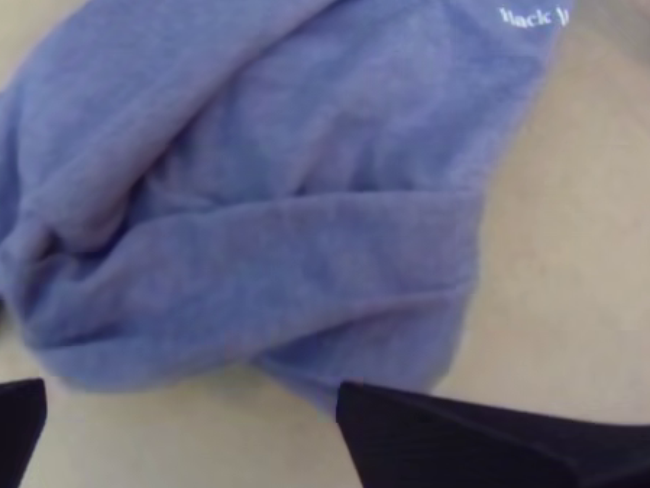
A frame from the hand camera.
Query: distance camera point x=314, y=368
Result: I'd say 18.3 centimetres.
Query: How far is point x=311, y=288 from where the picture was taken?
Result: 17.2 centimetres.
Query: I'd like the distance from the camera to point x=414, y=436.
Result: Depth: 8.2 centimetres.
